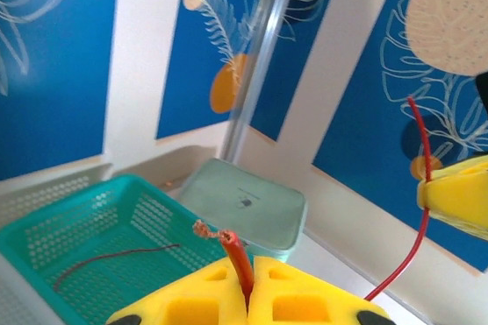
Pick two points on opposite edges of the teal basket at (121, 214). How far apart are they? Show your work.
Actual size ≈ 25.6 cm
Edges: (38, 291), (175, 202)
Size in the image = √((175 - 38)² + (291 - 202)²) = 163 px
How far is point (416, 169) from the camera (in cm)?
71.3
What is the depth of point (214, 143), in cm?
95.2
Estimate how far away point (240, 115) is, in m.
0.93
